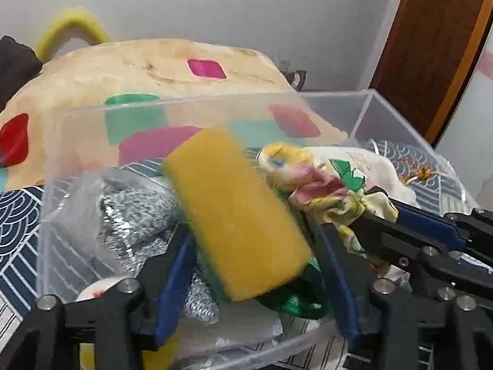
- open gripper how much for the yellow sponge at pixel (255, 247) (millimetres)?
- About 33 millimetres
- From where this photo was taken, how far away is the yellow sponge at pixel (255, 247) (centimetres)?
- About 9.6 centimetres
